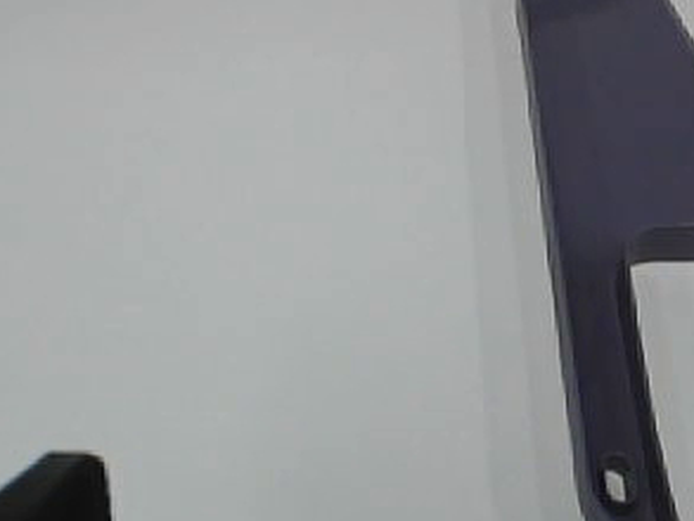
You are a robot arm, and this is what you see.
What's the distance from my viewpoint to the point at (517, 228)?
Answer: About 0.511 meters.
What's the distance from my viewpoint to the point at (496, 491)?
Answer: About 0.425 meters.
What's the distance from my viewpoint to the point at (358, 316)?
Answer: About 0.482 meters.
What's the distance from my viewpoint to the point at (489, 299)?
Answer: About 0.485 meters.
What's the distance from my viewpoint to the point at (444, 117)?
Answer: About 0.561 meters.
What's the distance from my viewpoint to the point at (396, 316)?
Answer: About 0.482 meters.
